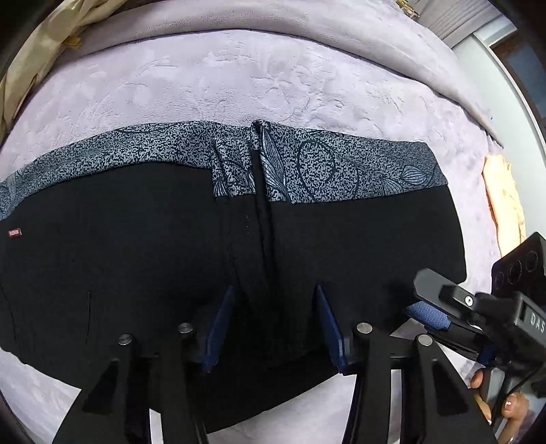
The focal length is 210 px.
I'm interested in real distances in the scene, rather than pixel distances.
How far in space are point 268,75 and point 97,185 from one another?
16.4 cm

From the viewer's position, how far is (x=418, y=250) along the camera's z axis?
15.1cm

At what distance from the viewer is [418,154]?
0.19 m

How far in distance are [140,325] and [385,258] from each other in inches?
6.63

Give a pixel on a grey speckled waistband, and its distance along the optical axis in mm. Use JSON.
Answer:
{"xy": [146, 146], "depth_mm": 116}

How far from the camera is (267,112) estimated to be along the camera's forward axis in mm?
144

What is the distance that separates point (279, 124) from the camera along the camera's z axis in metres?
0.14

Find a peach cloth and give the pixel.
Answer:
(505, 198)

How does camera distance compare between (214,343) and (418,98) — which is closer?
(214,343)

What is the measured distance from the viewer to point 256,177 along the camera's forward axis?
0.427 feet

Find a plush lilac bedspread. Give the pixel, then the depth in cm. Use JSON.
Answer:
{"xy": [273, 75], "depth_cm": 14.9}

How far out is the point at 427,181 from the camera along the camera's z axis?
180 millimetres

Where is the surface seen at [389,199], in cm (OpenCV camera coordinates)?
(9.6, -2.8, 15.6)

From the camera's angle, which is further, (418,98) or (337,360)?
(418,98)

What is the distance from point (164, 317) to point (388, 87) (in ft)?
1.06

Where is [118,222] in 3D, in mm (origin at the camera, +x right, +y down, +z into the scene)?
(-95, -6, 103)

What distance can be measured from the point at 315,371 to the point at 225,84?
0.22 meters

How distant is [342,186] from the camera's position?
146 mm

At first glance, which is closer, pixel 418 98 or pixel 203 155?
pixel 203 155

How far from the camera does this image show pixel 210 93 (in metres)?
0.14
